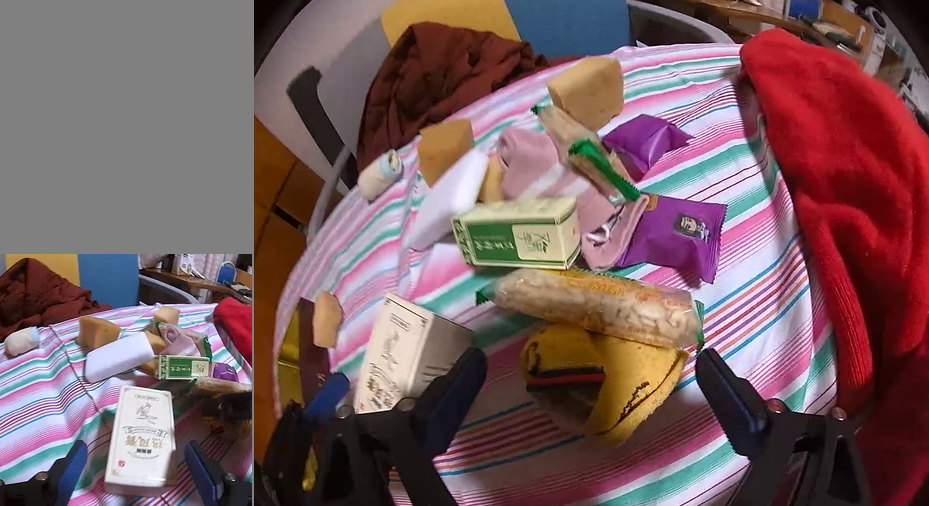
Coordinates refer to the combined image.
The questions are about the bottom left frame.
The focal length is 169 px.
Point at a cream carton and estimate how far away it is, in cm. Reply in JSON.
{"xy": [143, 441], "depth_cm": 12.4}
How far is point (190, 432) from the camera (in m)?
0.196
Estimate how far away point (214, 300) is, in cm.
123.6
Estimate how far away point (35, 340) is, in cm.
26.9
